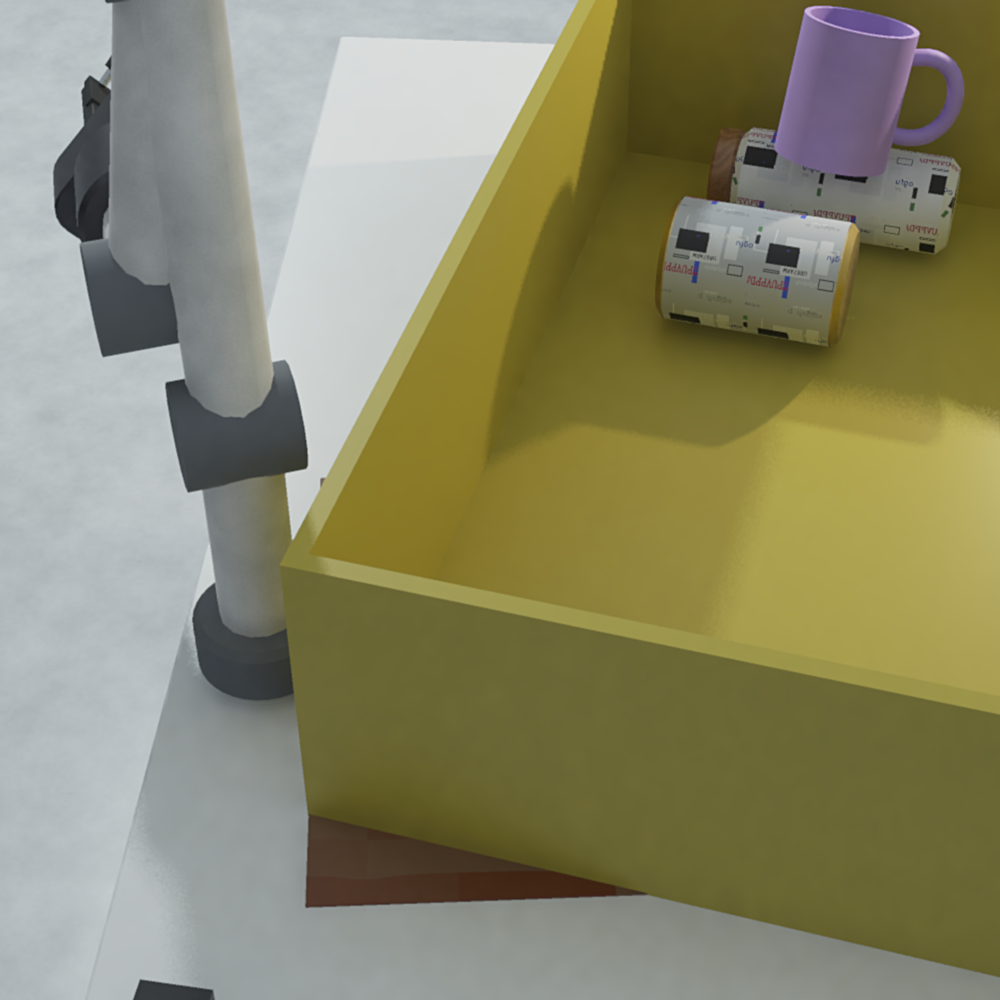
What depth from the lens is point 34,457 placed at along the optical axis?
2.157 m

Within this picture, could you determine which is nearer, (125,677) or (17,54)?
(125,677)

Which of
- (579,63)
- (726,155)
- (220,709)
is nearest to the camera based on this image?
(220,709)

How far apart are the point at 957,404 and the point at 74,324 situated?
1.302 metres

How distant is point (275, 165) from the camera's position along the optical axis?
2534mm

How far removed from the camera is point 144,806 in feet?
3.396

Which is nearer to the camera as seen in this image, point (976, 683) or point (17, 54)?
point (976, 683)

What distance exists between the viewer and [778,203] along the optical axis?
133.4 centimetres

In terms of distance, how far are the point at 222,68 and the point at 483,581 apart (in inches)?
13.98

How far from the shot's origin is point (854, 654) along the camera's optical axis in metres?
1.100

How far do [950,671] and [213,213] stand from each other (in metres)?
0.447

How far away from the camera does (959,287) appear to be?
1.325 metres

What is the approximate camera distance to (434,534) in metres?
1.126

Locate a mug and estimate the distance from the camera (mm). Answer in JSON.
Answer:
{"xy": [856, 92], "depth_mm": 1250}

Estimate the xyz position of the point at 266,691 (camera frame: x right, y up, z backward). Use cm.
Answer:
(-11.7, -9.6, -107.3)

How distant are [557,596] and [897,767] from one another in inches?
11.29

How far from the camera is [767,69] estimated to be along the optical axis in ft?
4.481

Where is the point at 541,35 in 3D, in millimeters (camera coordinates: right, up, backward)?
(53, 597, -2744)
